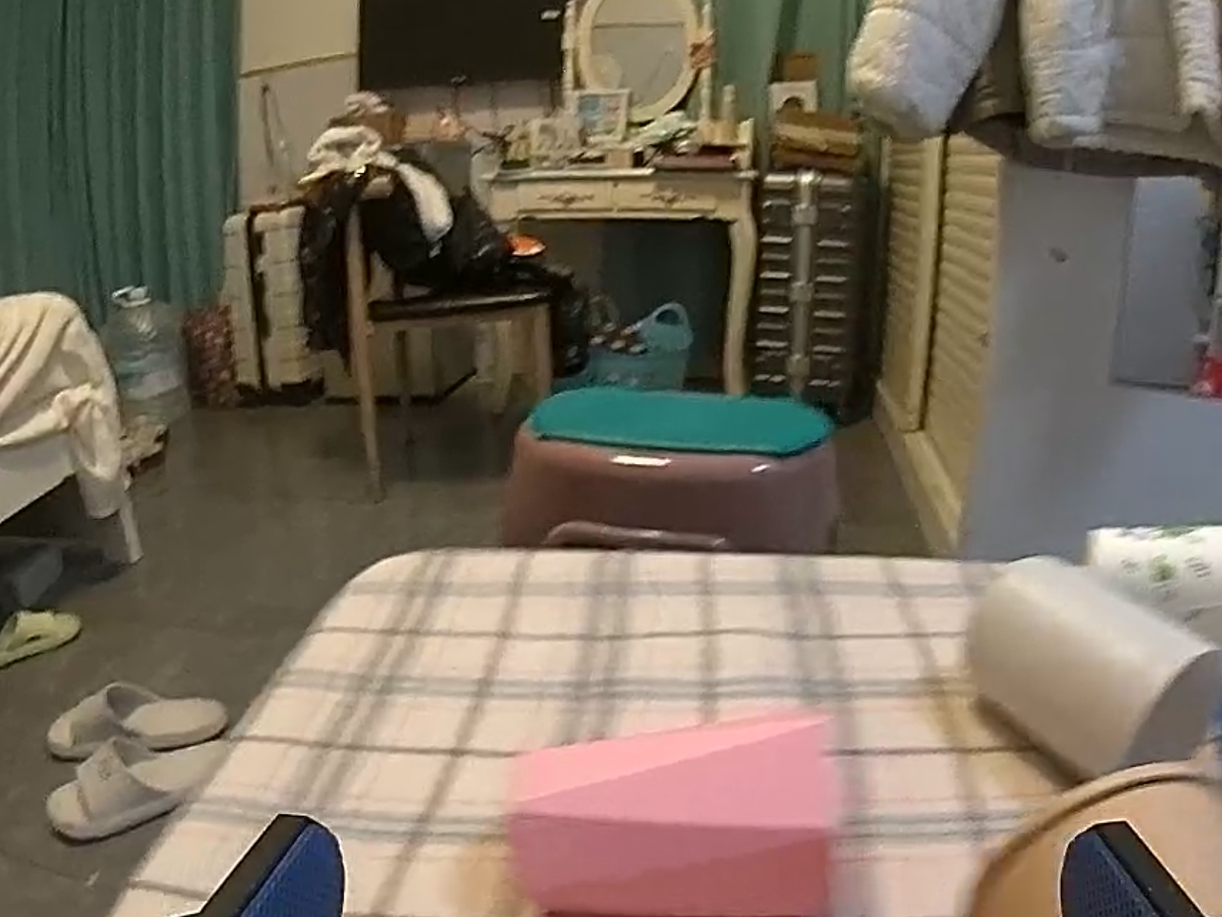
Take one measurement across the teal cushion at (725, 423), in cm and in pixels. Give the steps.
Physical size ≈ 31.4 cm
Endpoints: (532, 412), (831, 430)
Size in the image = √((831 − 532)² + (430 − 412)²) = 300 px
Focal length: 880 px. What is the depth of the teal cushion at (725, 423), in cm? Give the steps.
Depth = focal length × physical size / size in the image = 880 × 31.4 / 300 = 92.1 cm
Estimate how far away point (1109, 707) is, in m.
0.295
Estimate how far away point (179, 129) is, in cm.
258.4
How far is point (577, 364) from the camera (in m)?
1.859
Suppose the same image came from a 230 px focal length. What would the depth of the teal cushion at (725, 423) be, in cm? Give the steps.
Depth = focal length × physical size / size in the image = 230 × 31.4 / 300 = 24.1 cm
